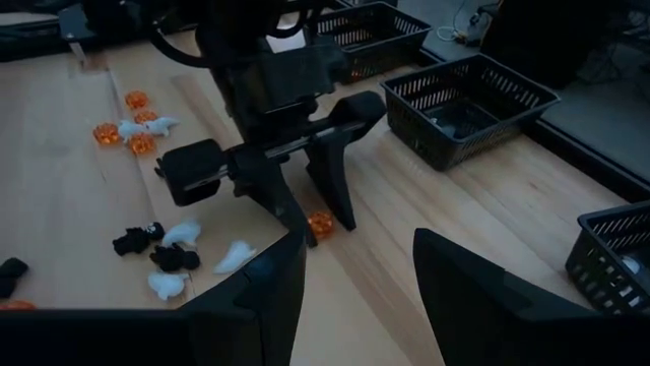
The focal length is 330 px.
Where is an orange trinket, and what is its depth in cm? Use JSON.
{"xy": [321, 222], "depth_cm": 27.4}
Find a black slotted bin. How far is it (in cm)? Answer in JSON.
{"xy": [463, 103], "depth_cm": 41.2}
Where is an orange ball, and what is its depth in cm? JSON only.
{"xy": [136, 100], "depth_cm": 37.5}
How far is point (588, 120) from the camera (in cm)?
183.0
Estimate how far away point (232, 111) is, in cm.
25.9
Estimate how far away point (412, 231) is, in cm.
27.9
